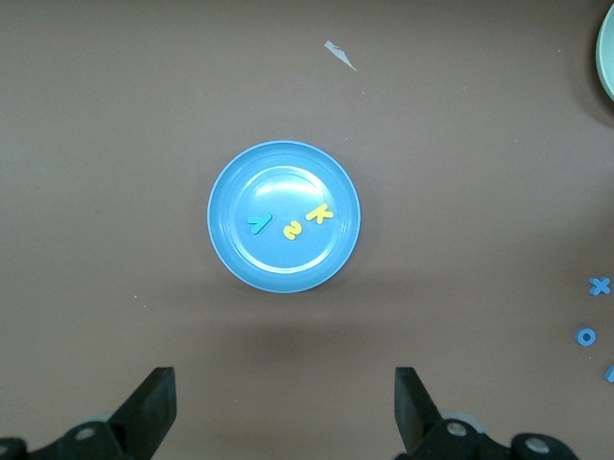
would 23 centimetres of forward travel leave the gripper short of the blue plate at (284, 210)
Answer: Yes
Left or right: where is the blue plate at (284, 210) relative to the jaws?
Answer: Left
